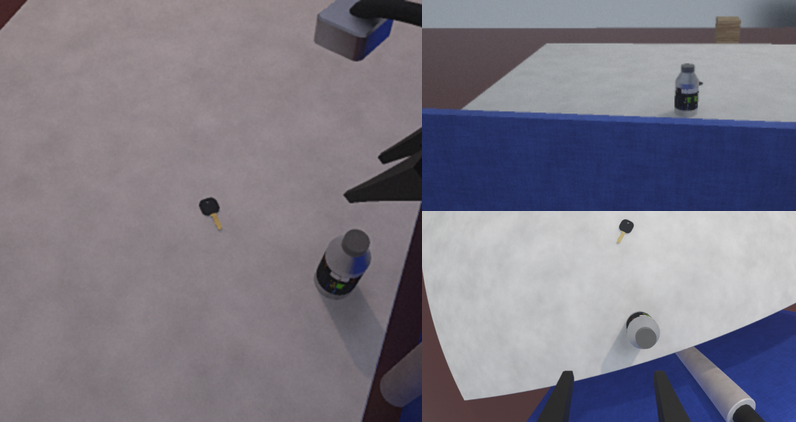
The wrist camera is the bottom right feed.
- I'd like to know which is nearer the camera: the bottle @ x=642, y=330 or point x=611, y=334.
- The bottle @ x=642, y=330 is closer.
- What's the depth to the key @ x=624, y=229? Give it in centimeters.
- Around 36 centimeters.
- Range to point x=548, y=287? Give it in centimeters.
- I'd say 39 centimeters.
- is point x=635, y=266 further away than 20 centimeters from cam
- Yes
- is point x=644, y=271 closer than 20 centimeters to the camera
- No
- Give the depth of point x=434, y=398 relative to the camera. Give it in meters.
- The depth is 1.43 meters.
